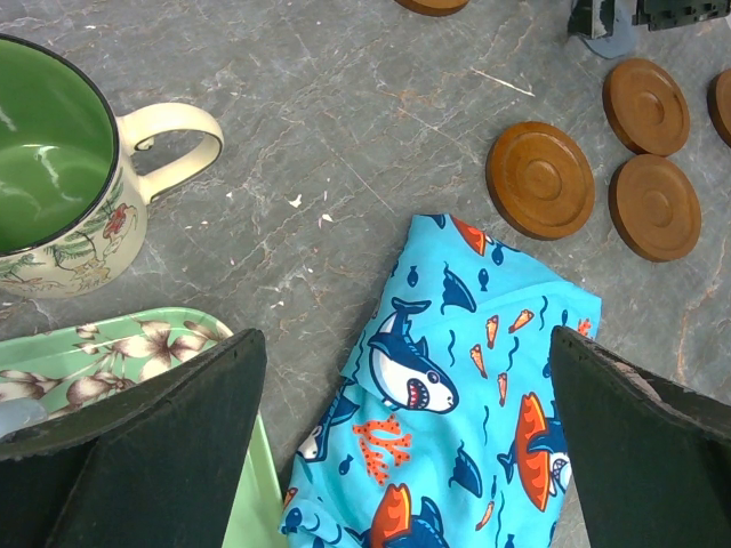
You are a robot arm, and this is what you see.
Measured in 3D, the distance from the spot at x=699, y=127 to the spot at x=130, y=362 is 596mm.
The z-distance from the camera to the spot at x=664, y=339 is 441mm.
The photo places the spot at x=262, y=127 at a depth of 371mm.
